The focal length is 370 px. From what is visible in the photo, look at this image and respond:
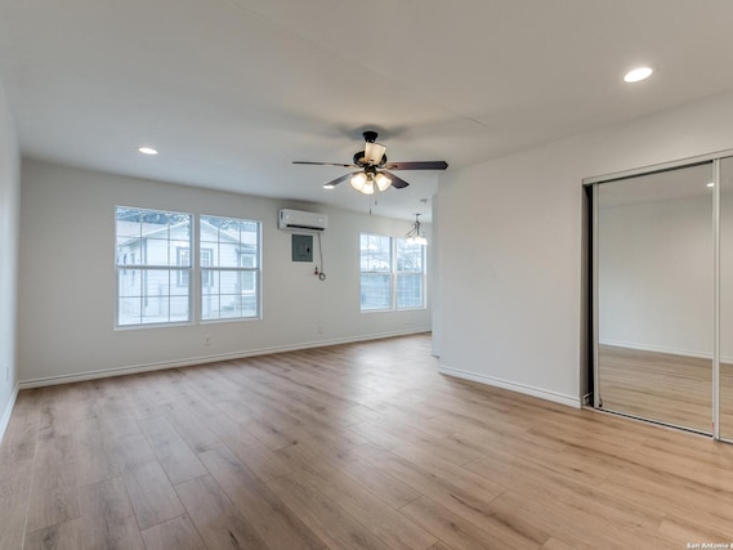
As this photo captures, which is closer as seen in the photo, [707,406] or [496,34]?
[496,34]

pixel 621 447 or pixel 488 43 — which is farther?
pixel 621 447

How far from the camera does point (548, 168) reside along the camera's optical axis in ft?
11.8

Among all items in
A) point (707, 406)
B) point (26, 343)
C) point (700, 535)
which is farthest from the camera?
point (26, 343)

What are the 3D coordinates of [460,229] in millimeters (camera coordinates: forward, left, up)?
(4488, -1165, 554)

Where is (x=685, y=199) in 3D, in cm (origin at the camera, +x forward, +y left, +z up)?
(297, -269, 64)

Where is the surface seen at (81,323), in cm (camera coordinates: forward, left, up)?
(470, 346, -60)

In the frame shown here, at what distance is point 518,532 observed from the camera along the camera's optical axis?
1748 millimetres

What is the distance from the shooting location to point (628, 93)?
2610 millimetres

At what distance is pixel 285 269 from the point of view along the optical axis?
252 inches

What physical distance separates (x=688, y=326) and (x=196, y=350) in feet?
19.2

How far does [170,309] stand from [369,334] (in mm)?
3599

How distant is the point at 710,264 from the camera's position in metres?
2.75

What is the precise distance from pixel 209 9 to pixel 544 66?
1983mm

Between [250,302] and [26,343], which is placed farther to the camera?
[250,302]

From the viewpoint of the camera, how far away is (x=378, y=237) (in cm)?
777

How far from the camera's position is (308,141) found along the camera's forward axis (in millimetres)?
3668

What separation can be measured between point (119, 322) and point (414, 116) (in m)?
4.54

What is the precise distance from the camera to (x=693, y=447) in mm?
2527

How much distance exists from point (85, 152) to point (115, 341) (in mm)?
2321

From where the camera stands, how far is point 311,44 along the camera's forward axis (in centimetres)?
219

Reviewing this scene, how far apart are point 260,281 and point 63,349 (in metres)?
2.56

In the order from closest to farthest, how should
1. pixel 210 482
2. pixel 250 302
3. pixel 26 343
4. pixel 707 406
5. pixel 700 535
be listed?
pixel 700 535 < pixel 210 482 < pixel 707 406 < pixel 26 343 < pixel 250 302
